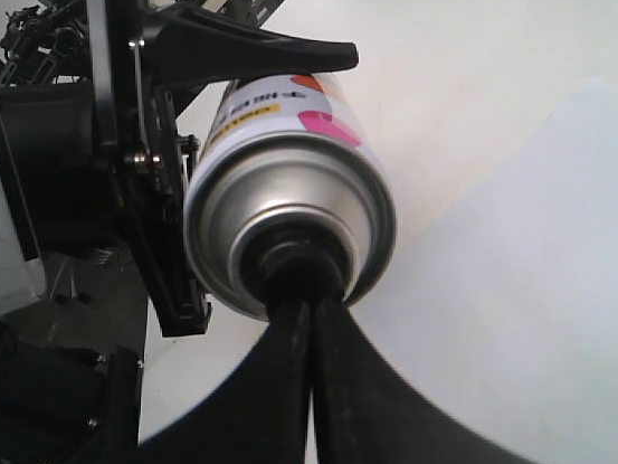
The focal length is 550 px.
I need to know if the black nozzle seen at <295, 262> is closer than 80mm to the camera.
no
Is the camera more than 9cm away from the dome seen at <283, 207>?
yes
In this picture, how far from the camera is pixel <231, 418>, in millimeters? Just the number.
70
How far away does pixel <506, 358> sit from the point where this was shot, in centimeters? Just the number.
26.7
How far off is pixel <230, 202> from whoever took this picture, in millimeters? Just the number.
137
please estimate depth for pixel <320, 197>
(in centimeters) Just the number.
13.4
